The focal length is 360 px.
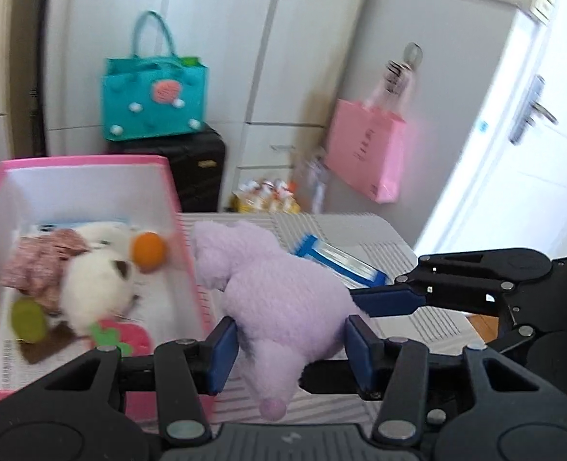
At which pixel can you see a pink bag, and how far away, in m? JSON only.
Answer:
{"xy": [364, 151], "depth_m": 1.111}

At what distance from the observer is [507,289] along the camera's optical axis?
166 millimetres

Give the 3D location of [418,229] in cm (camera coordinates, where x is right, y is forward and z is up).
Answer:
(40.0, 101.6, 0.4)

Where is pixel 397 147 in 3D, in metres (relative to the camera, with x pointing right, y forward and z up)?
(0.333, 1.007, 0.246)

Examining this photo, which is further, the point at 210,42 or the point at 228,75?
the point at 228,75

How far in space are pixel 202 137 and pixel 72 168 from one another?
27.85 inches

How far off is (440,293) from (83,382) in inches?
7.16

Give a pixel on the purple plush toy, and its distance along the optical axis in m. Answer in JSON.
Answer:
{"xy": [281, 301], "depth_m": 0.150}

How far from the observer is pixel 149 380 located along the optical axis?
0.090 m

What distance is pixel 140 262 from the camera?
373 mm

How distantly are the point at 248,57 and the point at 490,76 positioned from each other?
75.3cm

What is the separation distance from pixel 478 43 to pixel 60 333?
1040mm

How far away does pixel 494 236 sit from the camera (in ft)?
3.694

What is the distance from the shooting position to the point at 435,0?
0.858m

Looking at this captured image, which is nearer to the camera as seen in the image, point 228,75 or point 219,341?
point 219,341

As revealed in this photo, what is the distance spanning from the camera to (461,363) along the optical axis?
9.0 cm

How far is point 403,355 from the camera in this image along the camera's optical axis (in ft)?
0.320

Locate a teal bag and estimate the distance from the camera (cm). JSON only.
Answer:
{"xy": [154, 97], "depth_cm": 86.6}

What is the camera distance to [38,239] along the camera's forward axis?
0.319 m

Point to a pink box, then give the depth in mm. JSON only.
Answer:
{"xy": [59, 165], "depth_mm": 351}

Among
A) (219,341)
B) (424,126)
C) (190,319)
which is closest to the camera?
(219,341)
